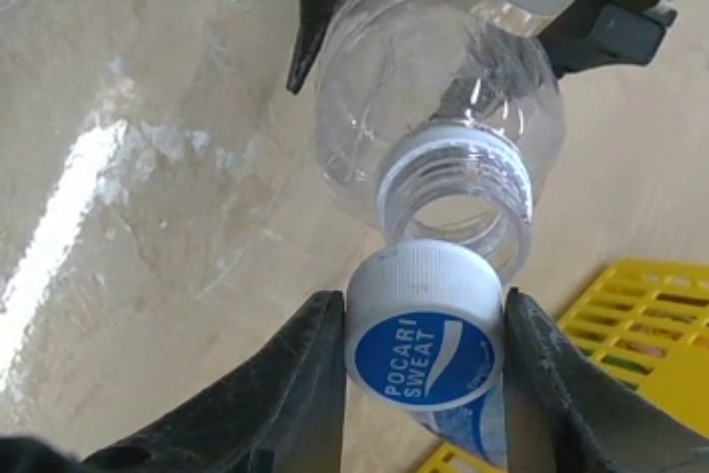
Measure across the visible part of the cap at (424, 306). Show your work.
True size ≈ 3.1 cm
Opposite edges: (424, 241), (424, 409)
Apparent size = 409 - 241 = 168 px
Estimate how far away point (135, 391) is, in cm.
40.6
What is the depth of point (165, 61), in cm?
39.0
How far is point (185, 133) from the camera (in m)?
0.400
